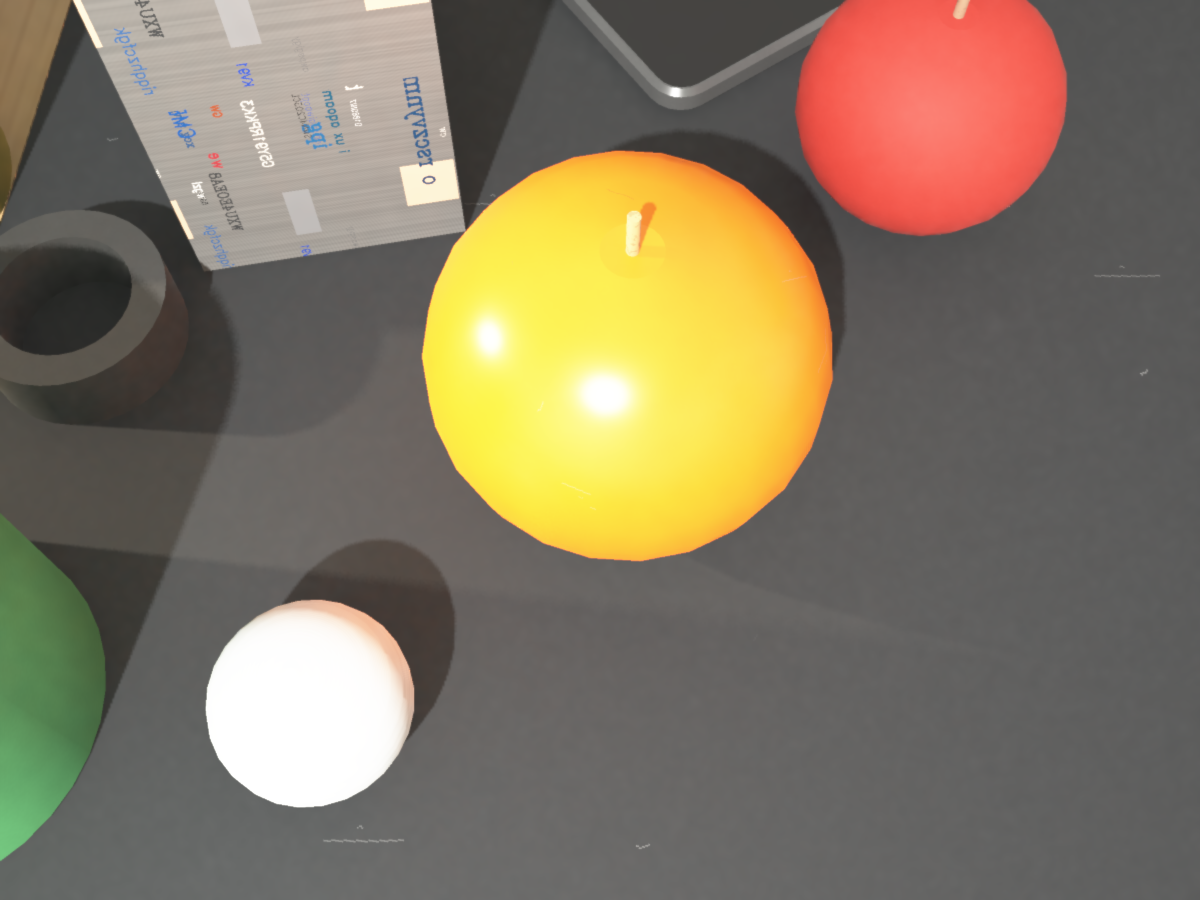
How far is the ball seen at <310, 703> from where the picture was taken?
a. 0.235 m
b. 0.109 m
a
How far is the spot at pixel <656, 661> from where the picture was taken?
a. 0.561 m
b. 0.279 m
b
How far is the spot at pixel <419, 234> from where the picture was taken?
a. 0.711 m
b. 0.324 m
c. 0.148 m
b
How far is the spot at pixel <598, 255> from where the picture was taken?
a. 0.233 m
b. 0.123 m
a
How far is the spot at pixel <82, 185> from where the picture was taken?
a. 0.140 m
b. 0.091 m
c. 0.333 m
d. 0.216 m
c
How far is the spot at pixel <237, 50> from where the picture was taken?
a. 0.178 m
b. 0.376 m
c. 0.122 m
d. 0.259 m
d
